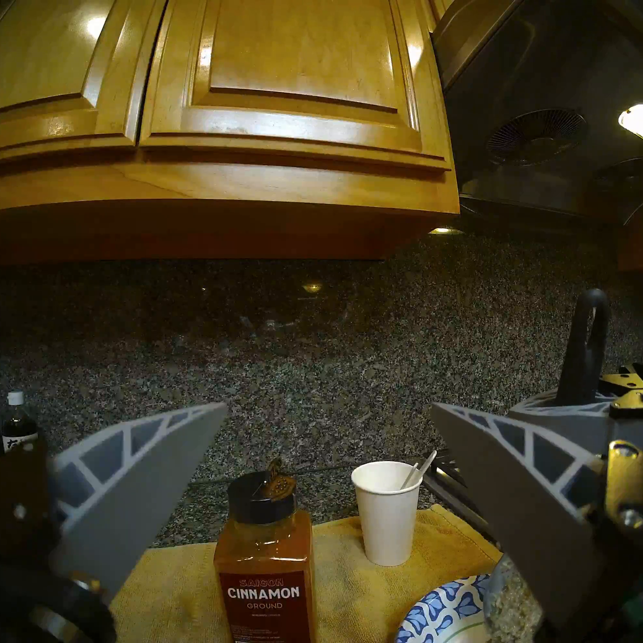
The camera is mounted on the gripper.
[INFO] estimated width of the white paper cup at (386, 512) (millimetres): 69
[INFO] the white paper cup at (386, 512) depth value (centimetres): 34.2
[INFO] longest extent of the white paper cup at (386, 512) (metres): 0.127
